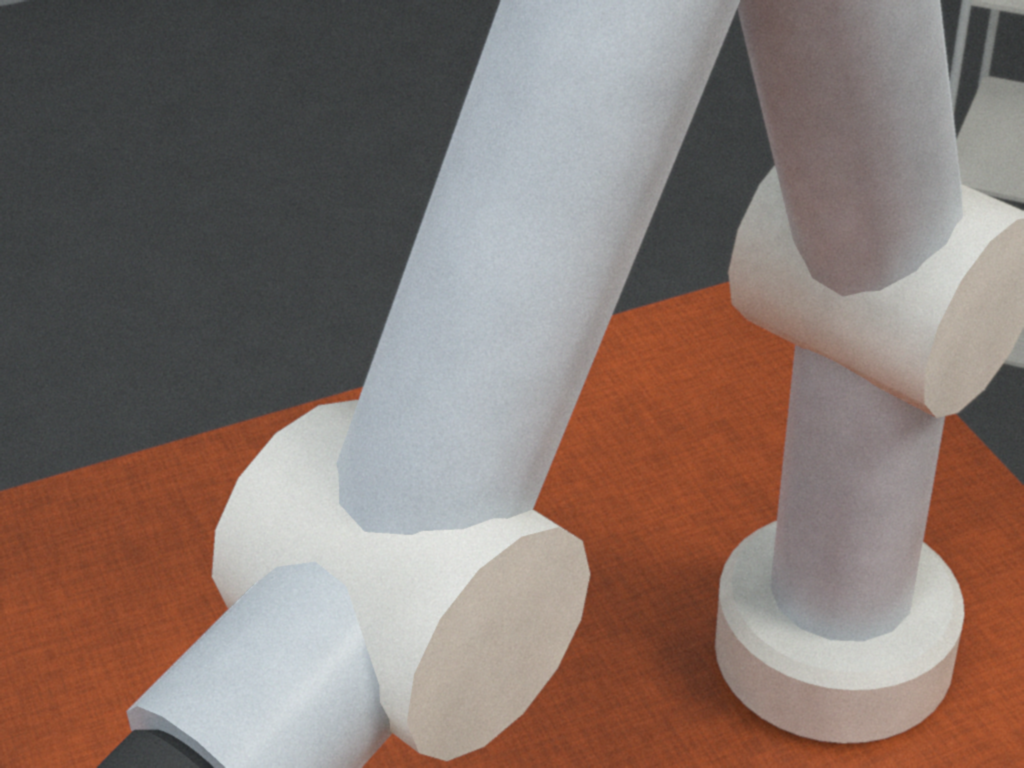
Q1. Need to know if the spot at column 576, row 373 is further from the camera than the spot at column 780, row 549. True or false?
A1. false

Q2. How far is the spot at column 420, row 546 from me, looking through this camera (centimetres)?
A2. 42.9

Q3. How far is the spot at column 273, row 289 beyond the spot at column 259, row 738 as seen from the camera (centimetres)?
A3. 196.6

Q4. How much distance separates the camera from the spot at column 599, row 506 (centimetres)?
A4. 72.5

